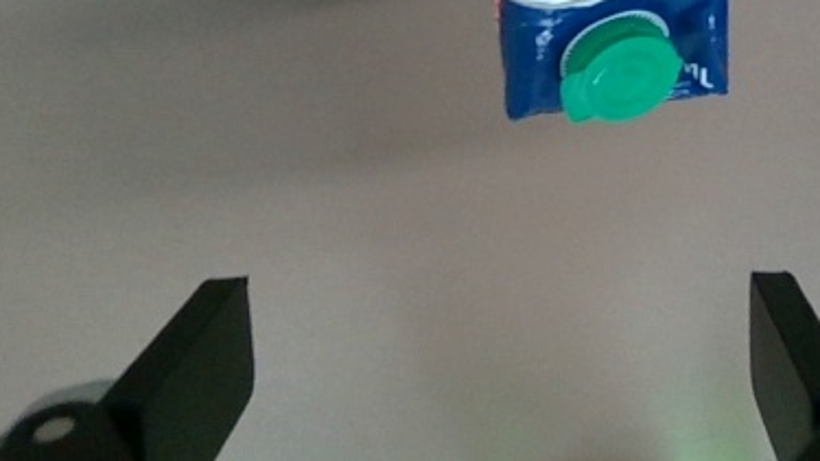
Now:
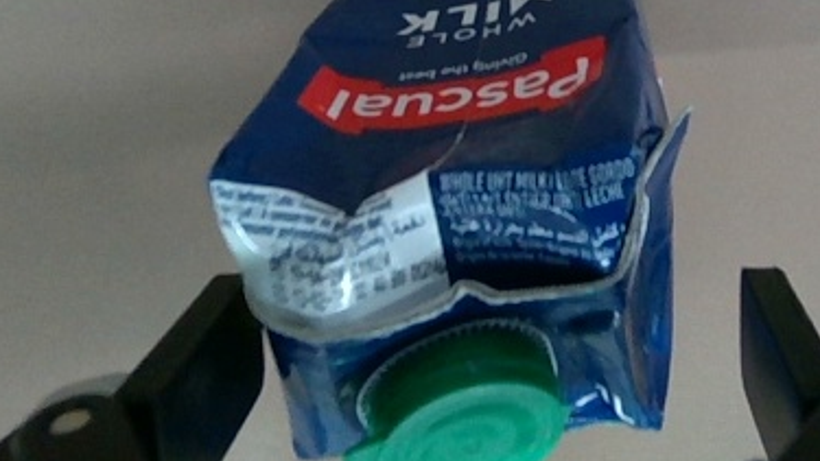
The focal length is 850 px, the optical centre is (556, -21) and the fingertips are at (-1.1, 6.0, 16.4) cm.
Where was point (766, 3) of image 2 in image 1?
out of view
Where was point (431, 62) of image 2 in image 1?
out of view
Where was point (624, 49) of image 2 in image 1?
out of view
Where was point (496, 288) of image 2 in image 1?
out of view
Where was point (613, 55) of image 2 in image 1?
out of view
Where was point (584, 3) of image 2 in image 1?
out of view
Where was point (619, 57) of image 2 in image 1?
out of view
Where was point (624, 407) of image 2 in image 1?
[707, 76]
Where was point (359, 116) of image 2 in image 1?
out of view
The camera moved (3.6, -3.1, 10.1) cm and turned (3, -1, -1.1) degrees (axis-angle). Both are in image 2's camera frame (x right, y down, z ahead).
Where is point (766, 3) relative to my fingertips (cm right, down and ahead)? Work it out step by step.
In image 1: out of view, so can't triangulate
Estimated depth ≈ 32.6 cm
Right of the camera = (x − centre x) × depth / focal length = (766 − 556) × 32.6 / 850 = 8.1 cm
Down from the camera = (y − centre y) × depth / focal length = (3 − (-21)) × 32.6 / 850 = 0.9 cm
From the fingertips = (right, down, depth) − fingertips = (8.1, 0.9, 32.6) − (-1.1, 6.0, 16.4) = (9.2, -5.1, 16.2) cm
If I closed now, would that point be between the fingertips? no
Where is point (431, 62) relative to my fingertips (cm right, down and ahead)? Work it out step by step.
In image 1: out of view, so can't triangulate
Estimated depth ≈ 16.8 cm
Right of the camera = (x − centre x) × depth / focal length = (431 − 556) × 16.8 / 850 = -2.5 cm
Down from the camera = (y − centre y) × depth / focal length = (62 − (-21)) × 16.8 / 850 = 1.6 cm
From the fingertips = (right, down, depth) − fingertips = (-2.5, 1.6, 16.8) − (-1.1, 6.0, 16.4) = (-1.4, -4.4, 0.4) cm
If I closed now, would that point be between the fingertips? no
